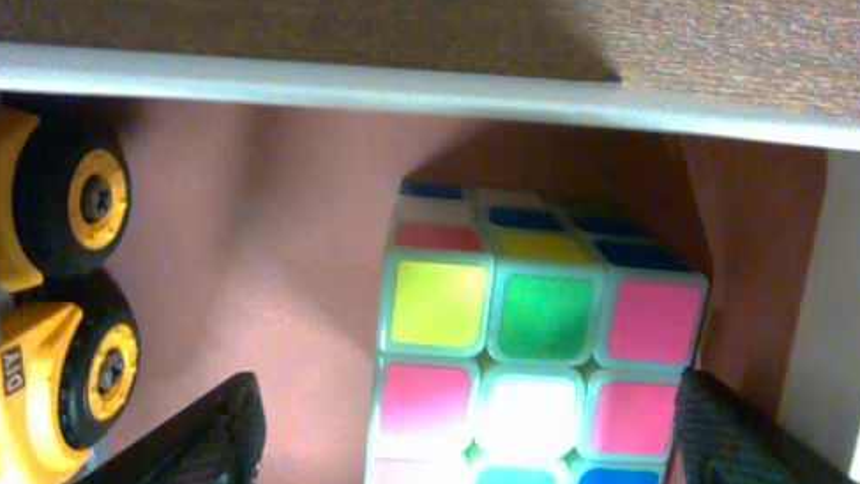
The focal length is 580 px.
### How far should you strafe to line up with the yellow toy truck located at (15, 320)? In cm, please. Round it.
left 9

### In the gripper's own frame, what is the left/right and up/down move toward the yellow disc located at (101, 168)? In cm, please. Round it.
left 7, up 3

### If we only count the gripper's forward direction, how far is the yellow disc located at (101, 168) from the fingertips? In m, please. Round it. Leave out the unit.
0.03

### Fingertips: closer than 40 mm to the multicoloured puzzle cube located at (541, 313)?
Yes.

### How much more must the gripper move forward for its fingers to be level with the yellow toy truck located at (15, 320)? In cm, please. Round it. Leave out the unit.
2

